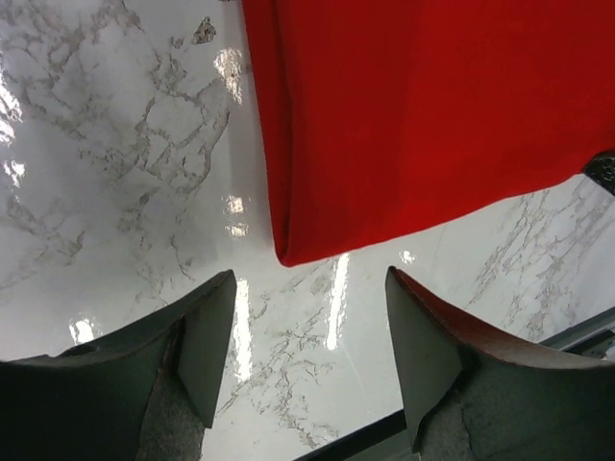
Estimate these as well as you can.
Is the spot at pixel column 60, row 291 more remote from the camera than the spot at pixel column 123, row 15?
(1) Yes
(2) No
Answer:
1
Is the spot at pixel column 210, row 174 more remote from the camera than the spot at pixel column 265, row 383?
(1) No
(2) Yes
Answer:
1
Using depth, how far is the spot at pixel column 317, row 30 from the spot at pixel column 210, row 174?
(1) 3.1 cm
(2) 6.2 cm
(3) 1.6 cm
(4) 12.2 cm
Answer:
2
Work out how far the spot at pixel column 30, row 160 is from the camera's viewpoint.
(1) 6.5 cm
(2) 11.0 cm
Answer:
2
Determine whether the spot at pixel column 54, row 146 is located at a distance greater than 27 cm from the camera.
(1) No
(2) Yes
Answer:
1
